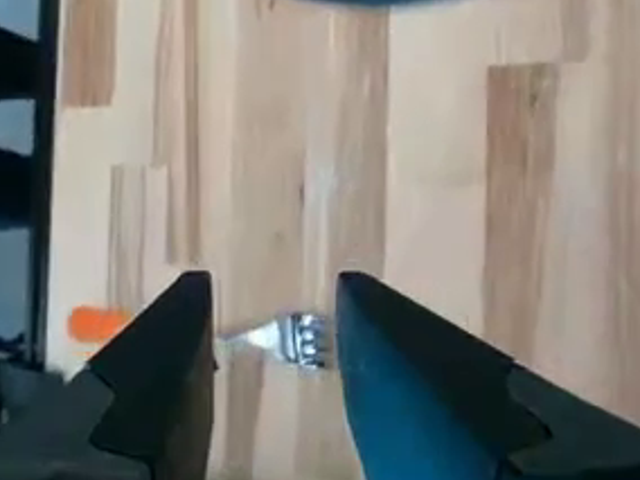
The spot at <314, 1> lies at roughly 0.369 metres from the camera.
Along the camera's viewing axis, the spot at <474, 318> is 0.340 metres out.
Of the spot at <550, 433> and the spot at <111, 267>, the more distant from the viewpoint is the spot at <111, 267>.
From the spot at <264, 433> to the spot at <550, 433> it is 0.334 metres.
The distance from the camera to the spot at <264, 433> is 0.387 metres.
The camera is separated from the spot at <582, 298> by 0.320 metres.
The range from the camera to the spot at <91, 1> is 0.438 metres.
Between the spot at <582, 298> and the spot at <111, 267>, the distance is 0.258 metres.
